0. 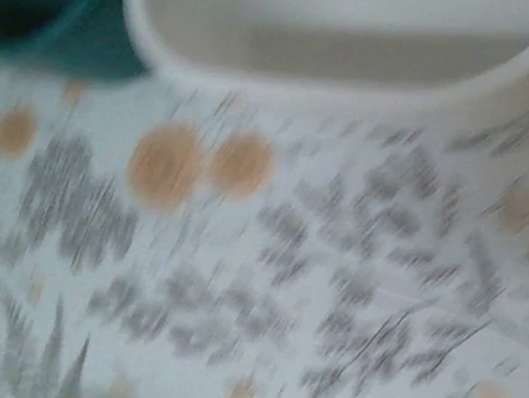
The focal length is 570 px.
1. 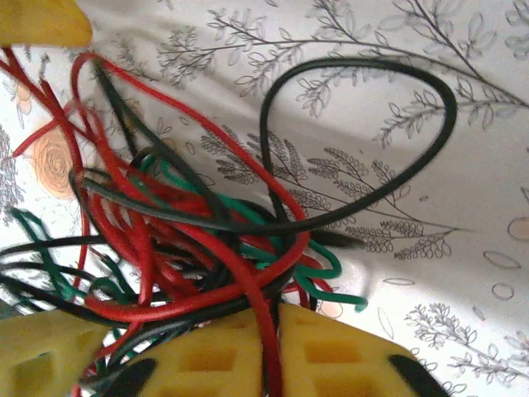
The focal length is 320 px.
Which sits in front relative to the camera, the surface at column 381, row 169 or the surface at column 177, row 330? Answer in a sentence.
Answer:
Between the surface at column 381, row 169 and the surface at column 177, row 330, the one more in the foreground is the surface at column 177, row 330.
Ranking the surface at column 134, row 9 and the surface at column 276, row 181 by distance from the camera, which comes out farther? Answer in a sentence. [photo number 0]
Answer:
Checking the surface at column 134, row 9 against the surface at column 276, row 181, the farther from the camera turns out to be the surface at column 276, row 181.
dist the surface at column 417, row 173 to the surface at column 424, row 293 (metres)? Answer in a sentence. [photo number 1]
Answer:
The surface at column 424, row 293 lies at a distance from the surface at column 417, row 173 of about 0.046m.
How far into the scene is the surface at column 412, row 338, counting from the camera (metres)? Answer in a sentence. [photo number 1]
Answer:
The depth at the surface at column 412, row 338 is 0.124m.
